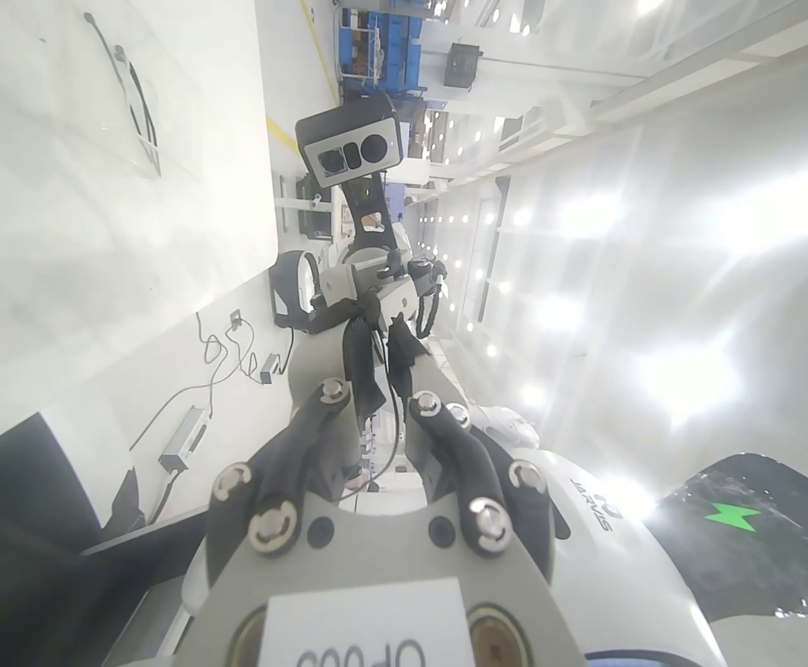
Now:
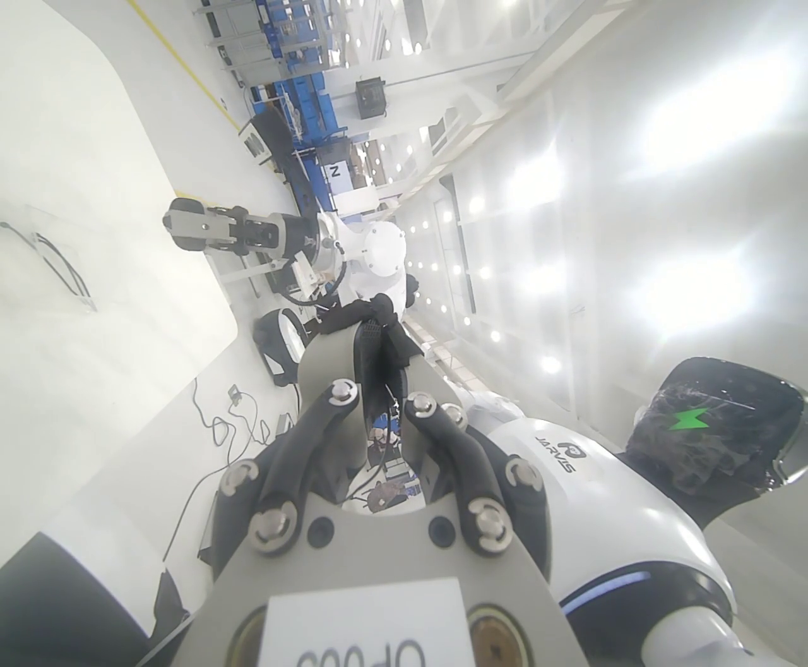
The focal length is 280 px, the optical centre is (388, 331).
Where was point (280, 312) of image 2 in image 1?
[303, 254]
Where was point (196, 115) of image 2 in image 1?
[279, 13]
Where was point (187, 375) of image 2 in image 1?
[224, 285]
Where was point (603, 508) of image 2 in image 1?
[632, 574]
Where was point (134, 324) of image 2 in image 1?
[192, 208]
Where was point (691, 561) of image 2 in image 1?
[708, 663]
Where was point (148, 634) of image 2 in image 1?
[101, 525]
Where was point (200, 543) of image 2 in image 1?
[164, 448]
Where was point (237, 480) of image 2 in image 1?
on the gripper
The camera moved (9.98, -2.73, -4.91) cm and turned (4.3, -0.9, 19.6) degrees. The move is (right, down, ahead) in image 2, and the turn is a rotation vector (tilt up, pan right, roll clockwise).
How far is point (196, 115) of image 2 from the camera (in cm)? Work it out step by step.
In image 1: (279, 13)
Lens distortion: small
Without the rotation = (279, 13) rotated by (-4.3, 0.9, -19.6) degrees = (203, 108)
Shift in x = 203 − 196 = 7 px, too small to triangulate
Depth ≈ 262.3 cm
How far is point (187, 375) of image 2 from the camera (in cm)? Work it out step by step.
In image 1: (224, 285)
Lens distortion: small
Without the rotation = (224, 285) rotated by (-4.3, 0.9, -19.6) degrees = (228, 362)
Shift in x = 228 − 187 = 41 px
Pixels from centre = 228 − 388 = -160 px
Depth = (focal length × move right − pixels from centre × move ahead) / shift = (280 × 9.98 − (-160) × (-4.91)) / 41 = (2794.4 − 785.6) / 41 = 2008.8 / 41 = 49.0 cm
